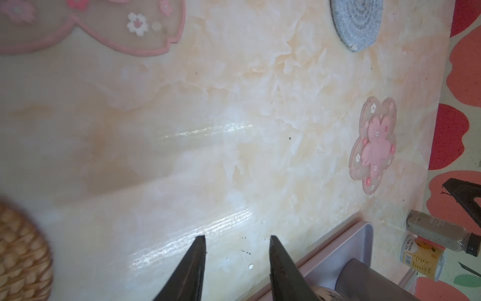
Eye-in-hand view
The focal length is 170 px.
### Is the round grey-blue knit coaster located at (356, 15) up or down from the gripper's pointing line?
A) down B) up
B) up

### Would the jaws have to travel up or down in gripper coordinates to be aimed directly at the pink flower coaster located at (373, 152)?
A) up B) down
B) down

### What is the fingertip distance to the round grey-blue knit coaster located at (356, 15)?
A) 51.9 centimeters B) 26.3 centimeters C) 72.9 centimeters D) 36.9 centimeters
B) 26.3 centimeters

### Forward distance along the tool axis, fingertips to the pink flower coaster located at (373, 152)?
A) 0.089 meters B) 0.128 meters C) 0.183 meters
C) 0.183 meters

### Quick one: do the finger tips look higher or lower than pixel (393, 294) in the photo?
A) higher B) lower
A) higher

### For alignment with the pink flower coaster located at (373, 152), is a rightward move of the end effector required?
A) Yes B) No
A) Yes

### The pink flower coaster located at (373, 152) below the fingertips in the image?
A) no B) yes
A) no

